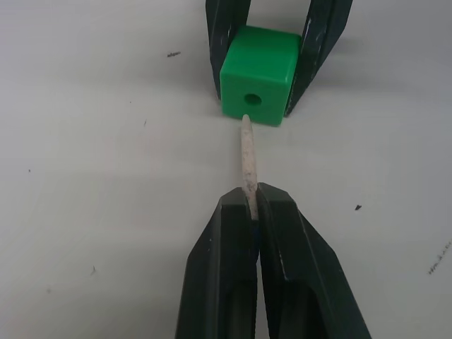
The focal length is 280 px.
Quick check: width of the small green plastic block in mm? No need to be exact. 27 mm
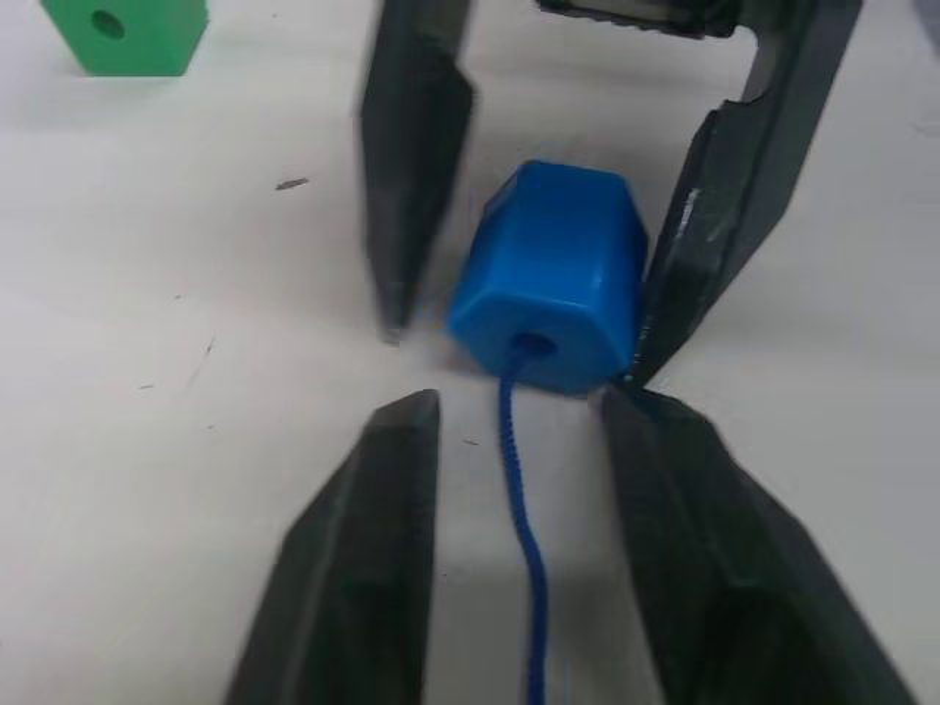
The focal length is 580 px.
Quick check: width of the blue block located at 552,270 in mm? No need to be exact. 29 mm
